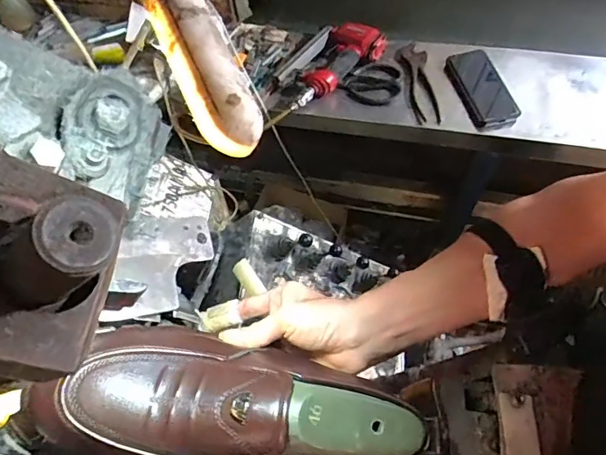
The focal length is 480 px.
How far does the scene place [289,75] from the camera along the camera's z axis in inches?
37.38

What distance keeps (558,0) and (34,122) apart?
1.202 meters

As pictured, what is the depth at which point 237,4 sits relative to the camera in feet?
3.353

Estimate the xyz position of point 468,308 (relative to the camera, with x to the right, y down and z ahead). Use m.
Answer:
(0.145, 0.071, 0.422)

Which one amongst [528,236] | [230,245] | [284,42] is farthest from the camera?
[284,42]

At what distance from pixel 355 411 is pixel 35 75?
356 millimetres

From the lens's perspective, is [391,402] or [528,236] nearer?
[391,402]

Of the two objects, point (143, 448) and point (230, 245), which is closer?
point (143, 448)

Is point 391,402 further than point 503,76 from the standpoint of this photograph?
No

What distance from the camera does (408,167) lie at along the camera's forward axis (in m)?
1.440

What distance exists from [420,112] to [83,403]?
75.7cm

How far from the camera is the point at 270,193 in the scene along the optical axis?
4.740ft

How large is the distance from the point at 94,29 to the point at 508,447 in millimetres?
1120

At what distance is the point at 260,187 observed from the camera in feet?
5.259

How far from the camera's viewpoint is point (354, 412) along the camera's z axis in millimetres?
359

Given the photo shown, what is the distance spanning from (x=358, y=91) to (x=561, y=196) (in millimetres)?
577

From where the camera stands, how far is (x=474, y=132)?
0.869 meters

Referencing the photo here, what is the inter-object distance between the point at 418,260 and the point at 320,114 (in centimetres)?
86.1

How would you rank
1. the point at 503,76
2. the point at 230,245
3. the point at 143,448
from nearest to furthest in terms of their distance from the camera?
the point at 143,448
the point at 230,245
the point at 503,76

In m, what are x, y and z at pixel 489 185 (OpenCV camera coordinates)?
(0.548, -0.124, 1.408)

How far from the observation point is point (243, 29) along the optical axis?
1024 millimetres

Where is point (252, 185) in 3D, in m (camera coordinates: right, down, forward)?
(-0.168, -0.140, 1.594)

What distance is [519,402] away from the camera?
1.395 ft
